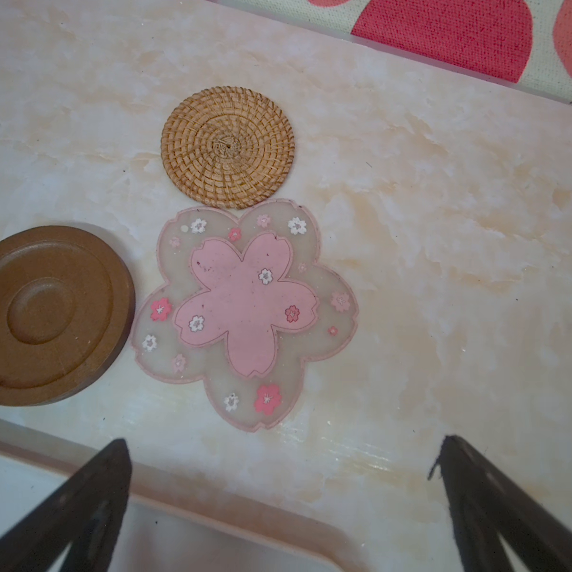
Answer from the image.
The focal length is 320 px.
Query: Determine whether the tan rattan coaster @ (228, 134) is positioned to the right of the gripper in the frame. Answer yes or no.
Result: No.
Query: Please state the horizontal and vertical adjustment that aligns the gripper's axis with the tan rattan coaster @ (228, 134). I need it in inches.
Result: The in-plane displacement from the gripper axis to the tan rattan coaster @ (228, 134) amounts to 1.8 inches left and 2.7 inches up.
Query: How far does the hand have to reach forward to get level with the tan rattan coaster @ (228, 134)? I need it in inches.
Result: The approach depth from the fingertips to the tan rattan coaster @ (228, 134) is about 8.8 inches.
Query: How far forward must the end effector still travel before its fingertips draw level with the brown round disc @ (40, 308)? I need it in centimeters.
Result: The fingertips would draw level with the brown round disc @ (40, 308) after a forward move of 11.6 centimeters.
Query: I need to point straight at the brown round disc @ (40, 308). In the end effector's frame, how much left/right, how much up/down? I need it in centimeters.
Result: The in-plane displacement from the gripper axis to the brown round disc @ (40, 308) amounts to 16.0 centimeters left and 2.3 centimeters down.
